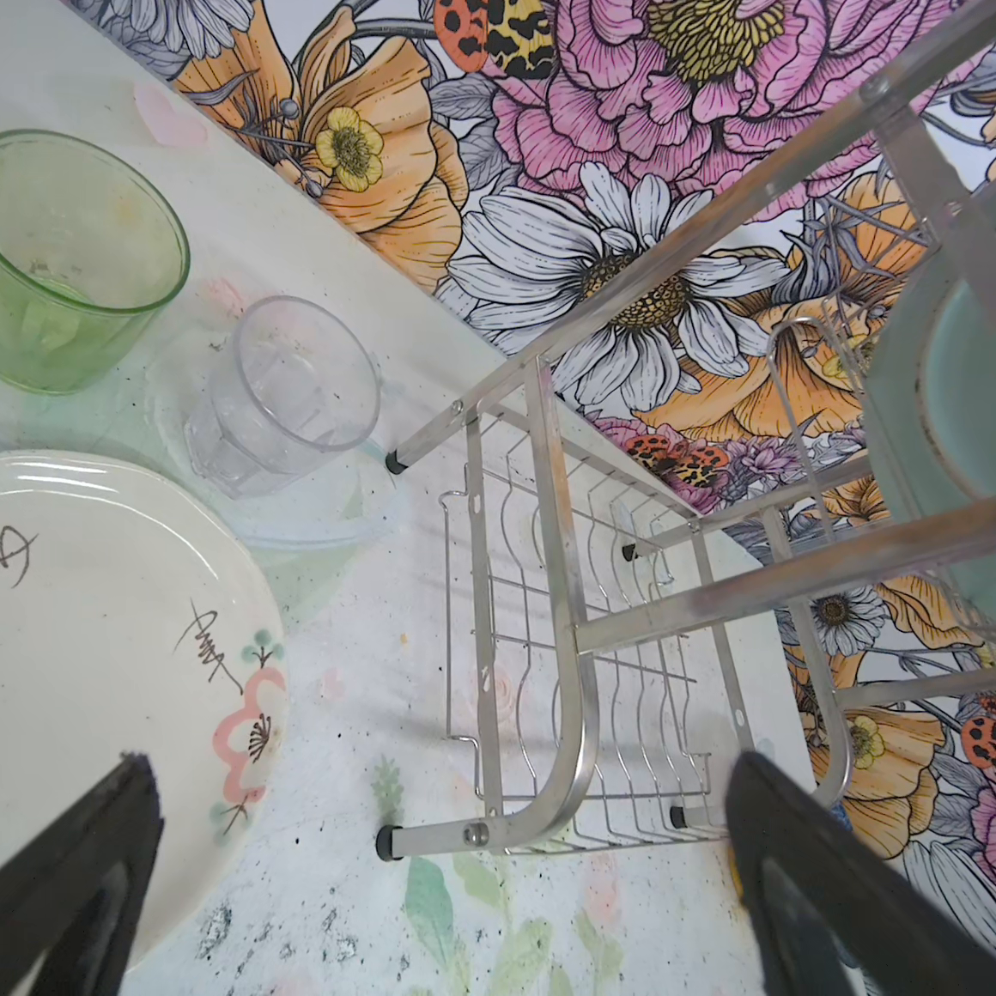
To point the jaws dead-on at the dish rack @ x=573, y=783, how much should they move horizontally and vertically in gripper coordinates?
Right 2.1 inches / down 4.9 inches.
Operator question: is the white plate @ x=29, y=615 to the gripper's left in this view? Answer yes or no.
Yes.
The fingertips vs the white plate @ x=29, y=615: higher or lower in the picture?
Lower.
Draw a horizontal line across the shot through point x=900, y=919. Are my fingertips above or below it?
Above.
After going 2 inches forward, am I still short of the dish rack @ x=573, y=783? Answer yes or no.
Yes.
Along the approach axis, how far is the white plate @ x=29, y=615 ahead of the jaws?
5.2 inches.
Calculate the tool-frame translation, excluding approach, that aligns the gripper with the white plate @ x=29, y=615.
Left 6.9 inches / down 3.0 inches.
